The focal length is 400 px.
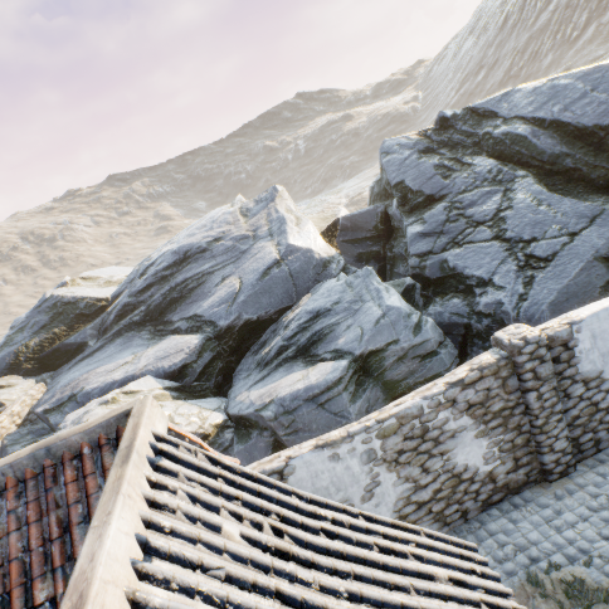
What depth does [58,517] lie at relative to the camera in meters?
3.56

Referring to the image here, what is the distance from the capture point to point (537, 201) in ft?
40.1

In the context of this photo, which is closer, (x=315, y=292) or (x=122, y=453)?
(x=122, y=453)

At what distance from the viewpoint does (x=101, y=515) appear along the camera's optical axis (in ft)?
8.07

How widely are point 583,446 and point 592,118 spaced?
32.5 ft

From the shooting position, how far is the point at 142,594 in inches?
86.3

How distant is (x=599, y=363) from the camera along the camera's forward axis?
825 centimetres

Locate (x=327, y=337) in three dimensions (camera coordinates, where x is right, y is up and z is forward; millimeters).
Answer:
(687, -1041, 12806)

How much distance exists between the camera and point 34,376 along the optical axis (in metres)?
20.9

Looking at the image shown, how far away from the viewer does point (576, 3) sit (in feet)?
209

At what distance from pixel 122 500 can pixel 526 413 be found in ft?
25.5

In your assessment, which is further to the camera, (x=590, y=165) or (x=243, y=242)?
(x=243, y=242)

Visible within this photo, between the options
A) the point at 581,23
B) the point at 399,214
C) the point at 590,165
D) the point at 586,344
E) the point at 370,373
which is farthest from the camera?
the point at 581,23

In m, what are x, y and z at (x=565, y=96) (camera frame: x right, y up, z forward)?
(8.54, 6.87, 13.62)

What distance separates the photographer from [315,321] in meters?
13.6

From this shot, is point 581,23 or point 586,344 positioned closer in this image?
point 586,344

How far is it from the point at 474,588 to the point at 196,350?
11.9 meters

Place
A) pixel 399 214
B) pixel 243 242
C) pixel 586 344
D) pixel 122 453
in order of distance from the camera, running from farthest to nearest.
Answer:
pixel 243 242 > pixel 399 214 > pixel 586 344 > pixel 122 453

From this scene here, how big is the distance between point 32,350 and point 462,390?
73.5 ft

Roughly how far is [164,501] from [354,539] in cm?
188

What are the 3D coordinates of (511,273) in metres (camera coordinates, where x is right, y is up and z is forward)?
(5.68, 0.87, 11.49)

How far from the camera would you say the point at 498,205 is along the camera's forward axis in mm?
13029

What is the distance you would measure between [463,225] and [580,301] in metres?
4.27
